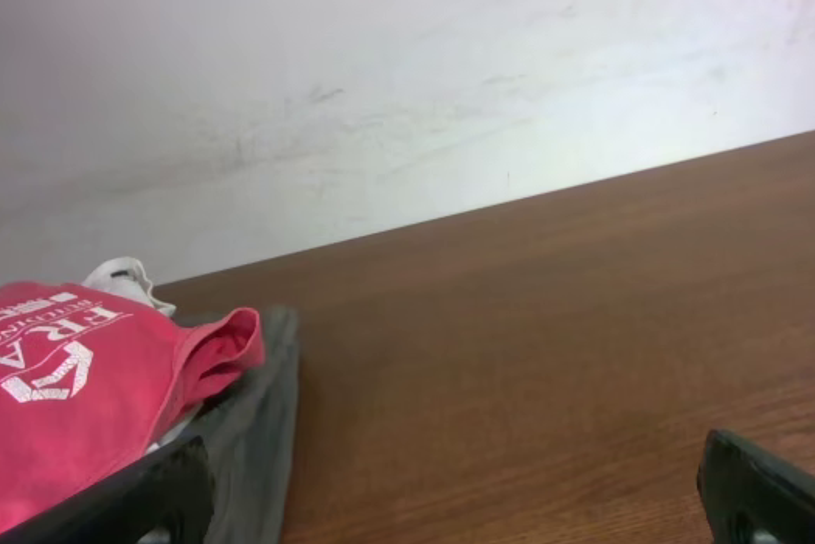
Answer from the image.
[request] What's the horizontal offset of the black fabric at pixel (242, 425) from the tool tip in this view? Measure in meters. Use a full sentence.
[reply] The lateral move that lines the hand up with the black fabric at pixel (242, 425) is 0.135 m left.
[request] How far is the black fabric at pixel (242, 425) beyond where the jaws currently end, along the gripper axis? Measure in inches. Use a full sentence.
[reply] Only counting the approach direction, the black fabric at pixel (242, 425) is forward of the fingertip plane by 6.7 in.
